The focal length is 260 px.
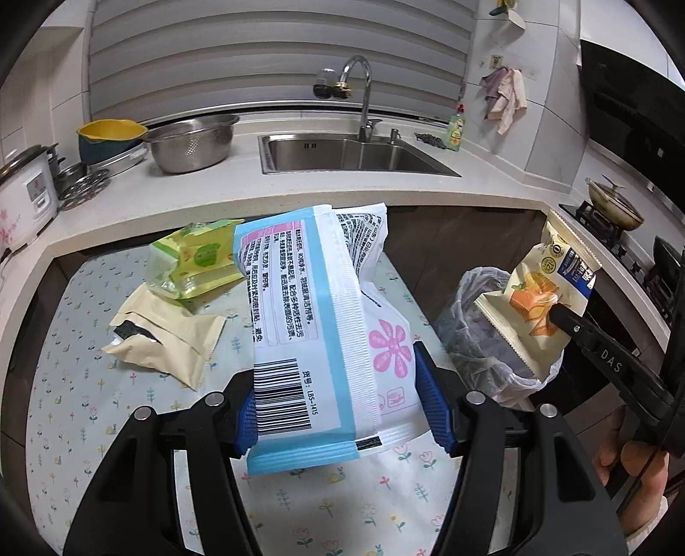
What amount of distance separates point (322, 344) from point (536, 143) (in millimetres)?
1136

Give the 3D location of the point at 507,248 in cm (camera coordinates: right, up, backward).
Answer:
(64.6, 11.5, -89.3)

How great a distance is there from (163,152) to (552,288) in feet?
2.531

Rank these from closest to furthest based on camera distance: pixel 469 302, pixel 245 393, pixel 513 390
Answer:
pixel 245 393
pixel 513 390
pixel 469 302

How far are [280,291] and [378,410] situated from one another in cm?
6.0

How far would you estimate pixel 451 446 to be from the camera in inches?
2.38

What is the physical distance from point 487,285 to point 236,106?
39.56 inches

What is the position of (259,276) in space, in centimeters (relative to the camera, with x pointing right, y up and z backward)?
(-3.5, 0.1, -10.6)

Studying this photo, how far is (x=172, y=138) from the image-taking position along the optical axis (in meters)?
0.455

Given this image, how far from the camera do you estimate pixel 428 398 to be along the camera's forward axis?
8.6cm

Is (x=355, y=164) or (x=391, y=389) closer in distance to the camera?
(x=391, y=389)

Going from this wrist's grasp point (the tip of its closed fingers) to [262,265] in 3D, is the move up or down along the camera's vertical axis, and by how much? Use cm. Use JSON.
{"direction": "up", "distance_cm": 4.0}

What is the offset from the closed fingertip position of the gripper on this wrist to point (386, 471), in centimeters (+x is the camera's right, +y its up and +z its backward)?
(4.4, -16.1, -8.0)

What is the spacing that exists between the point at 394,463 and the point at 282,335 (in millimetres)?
222

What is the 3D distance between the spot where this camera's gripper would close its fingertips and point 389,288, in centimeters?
28.6

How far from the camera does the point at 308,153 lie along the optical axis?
2.921 feet

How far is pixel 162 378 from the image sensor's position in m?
0.252

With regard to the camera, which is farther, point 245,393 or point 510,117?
point 510,117

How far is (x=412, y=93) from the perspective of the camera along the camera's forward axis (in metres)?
0.945

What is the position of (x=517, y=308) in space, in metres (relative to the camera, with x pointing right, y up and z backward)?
(0.160, -0.028, -0.203)

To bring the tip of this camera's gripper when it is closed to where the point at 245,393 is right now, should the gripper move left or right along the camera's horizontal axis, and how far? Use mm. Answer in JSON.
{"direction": "left", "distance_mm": 34}

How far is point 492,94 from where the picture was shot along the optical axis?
2.578ft

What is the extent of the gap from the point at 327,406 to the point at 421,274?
75.7 cm

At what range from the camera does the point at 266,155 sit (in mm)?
655

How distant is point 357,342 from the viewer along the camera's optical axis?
0.312ft

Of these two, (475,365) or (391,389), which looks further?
(475,365)

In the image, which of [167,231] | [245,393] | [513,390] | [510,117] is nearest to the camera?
[245,393]
